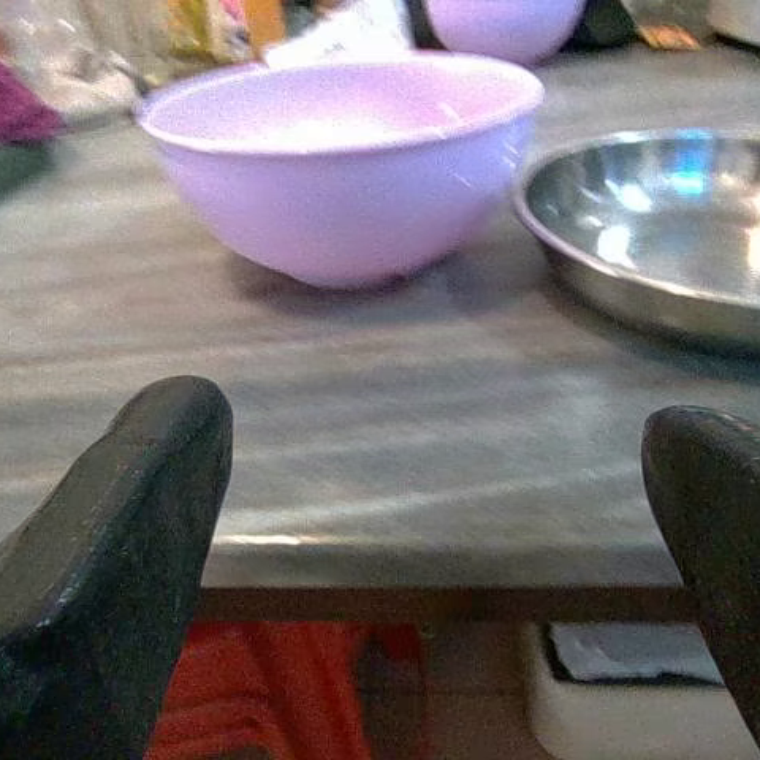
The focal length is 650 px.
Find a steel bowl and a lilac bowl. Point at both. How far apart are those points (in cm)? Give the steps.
Steel bowl: pixel (721, 230), depth: about 24.9 cm
Lilac bowl: pixel (342, 157), depth: about 17.9 cm
Gap in the image plane: about 14.1 cm
Depth gap = 24.9 - 17.9 = 7.0 cm
Distance = sqrt(gap in the image plane^2 + depth gap^2) = sqrt(14.1^2 + 7.0^2) = 15.7 cm
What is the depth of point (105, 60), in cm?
50.1
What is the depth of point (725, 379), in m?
0.19
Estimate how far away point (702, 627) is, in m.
0.08
